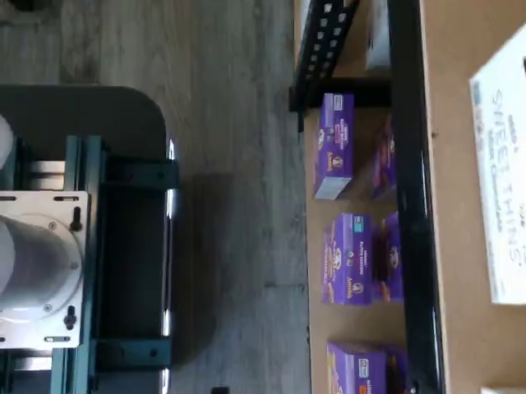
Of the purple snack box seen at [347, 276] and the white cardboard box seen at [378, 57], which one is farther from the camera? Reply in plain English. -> Between the purple snack box seen at [347, 276] and the white cardboard box seen at [378, 57], the one that lies farther from the camera is the white cardboard box.
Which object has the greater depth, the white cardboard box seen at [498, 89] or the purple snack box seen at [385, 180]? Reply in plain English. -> For the white cardboard box seen at [498, 89] versus the purple snack box seen at [385, 180], the deeper object is the purple snack box.
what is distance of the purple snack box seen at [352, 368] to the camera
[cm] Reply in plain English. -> The purple snack box seen at [352, 368] lies at roughly 72.7 centimetres from the camera.
